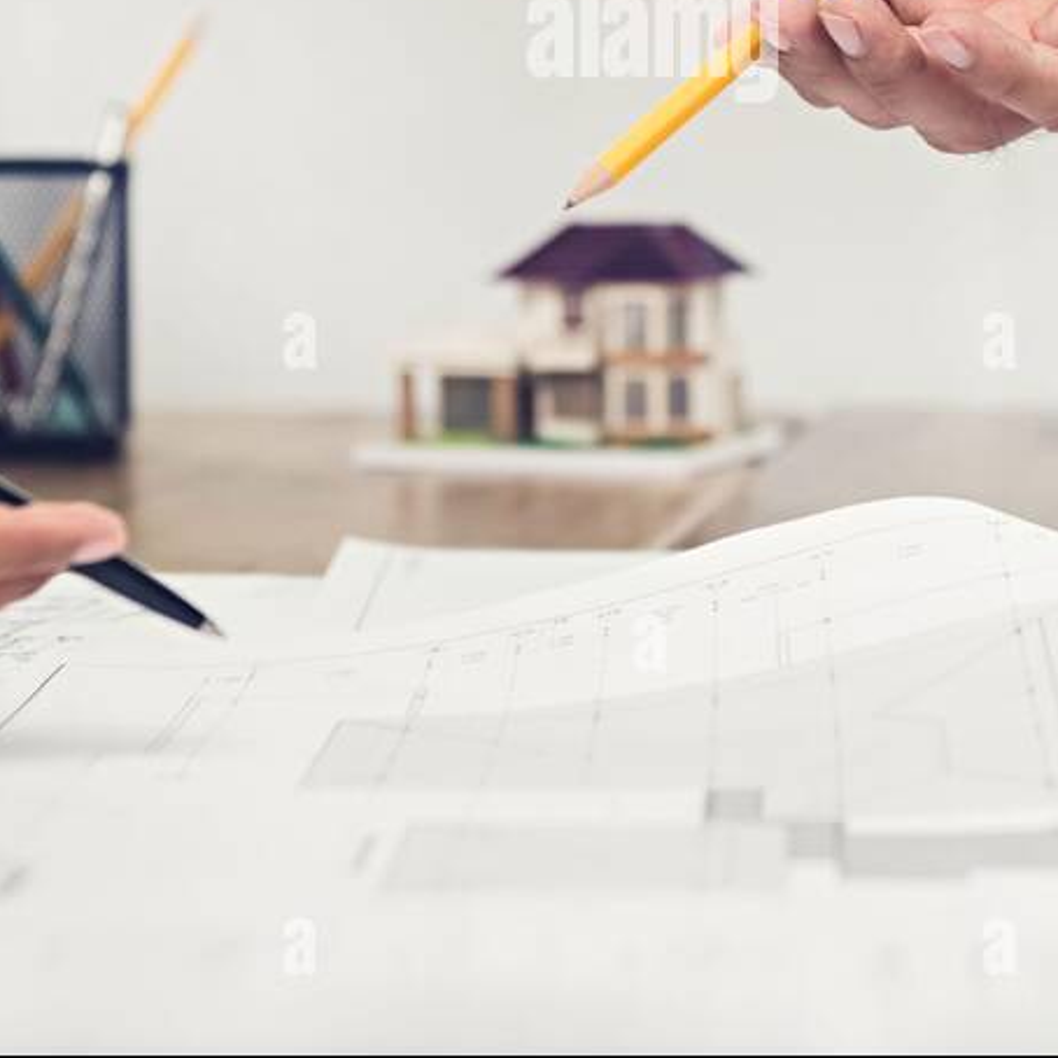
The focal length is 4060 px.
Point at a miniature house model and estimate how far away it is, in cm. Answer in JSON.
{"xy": [590, 348], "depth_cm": 157.2}
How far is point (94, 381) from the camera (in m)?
1.59
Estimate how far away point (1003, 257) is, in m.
1.99
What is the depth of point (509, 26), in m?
2.00
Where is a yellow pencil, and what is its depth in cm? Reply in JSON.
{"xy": [739, 52], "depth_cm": 106.0}
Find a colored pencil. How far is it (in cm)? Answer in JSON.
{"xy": [75, 210], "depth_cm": 160.6}
